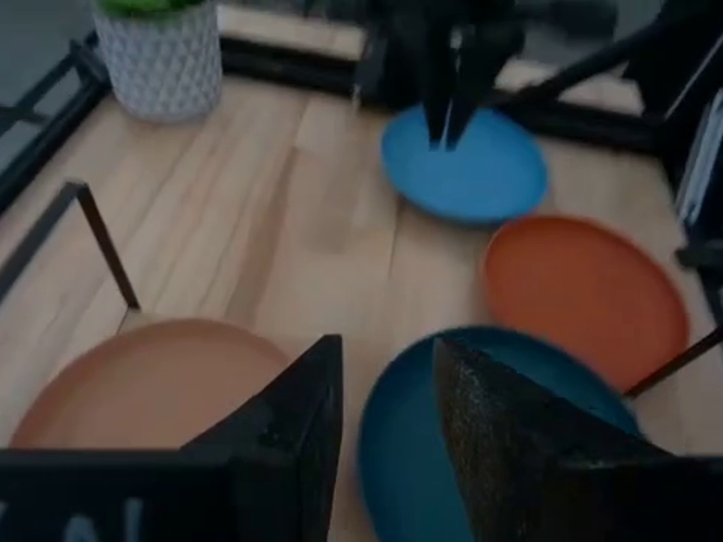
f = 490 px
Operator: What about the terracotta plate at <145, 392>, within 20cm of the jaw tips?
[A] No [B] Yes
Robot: [A]
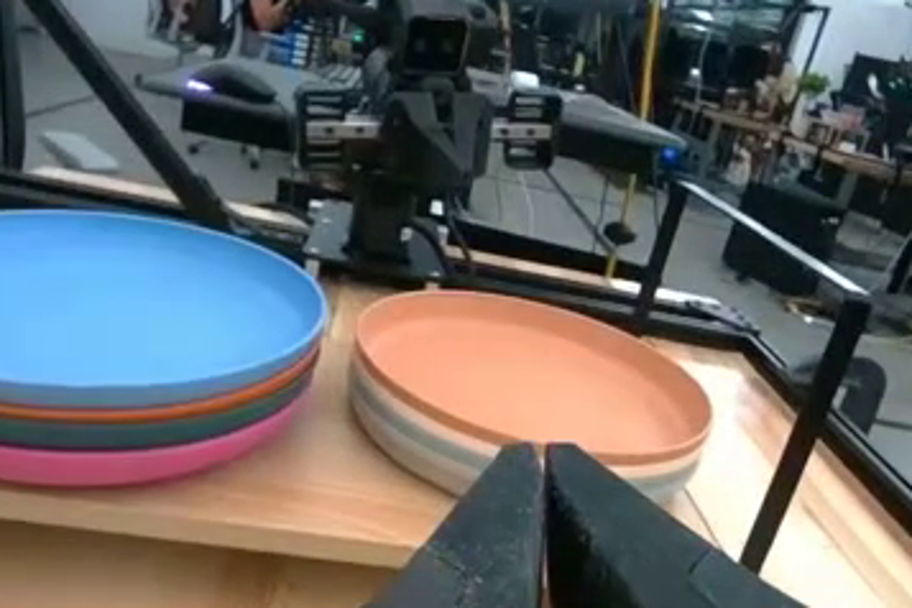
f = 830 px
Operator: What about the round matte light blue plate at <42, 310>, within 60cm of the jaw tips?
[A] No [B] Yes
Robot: [B]
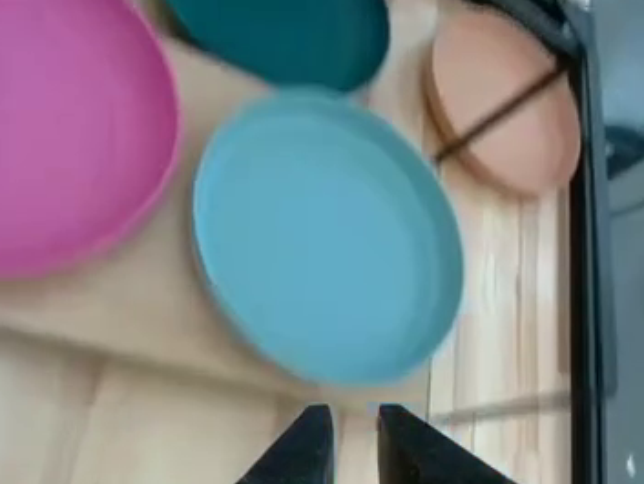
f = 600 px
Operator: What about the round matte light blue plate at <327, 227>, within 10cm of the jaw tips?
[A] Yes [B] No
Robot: [B]
